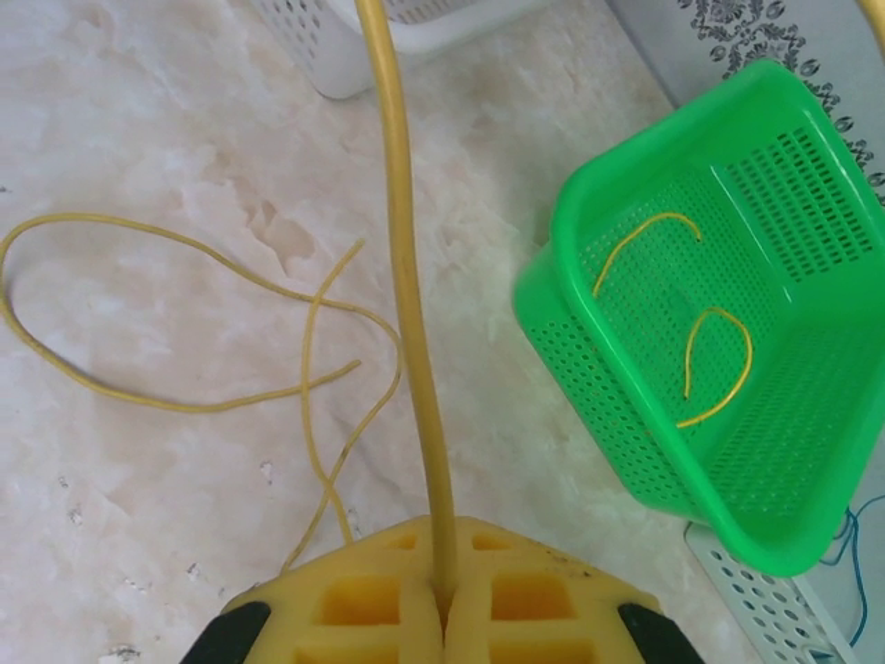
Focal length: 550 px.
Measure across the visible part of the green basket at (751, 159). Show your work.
Physical size ≈ 26.1 cm
Opposite edges: (624, 142), (850, 500)
Apparent size = √((850 - 624)² + (500 - 142)²) = 423 px
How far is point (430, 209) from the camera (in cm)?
36.1
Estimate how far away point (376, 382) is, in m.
0.31
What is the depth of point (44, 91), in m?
0.27
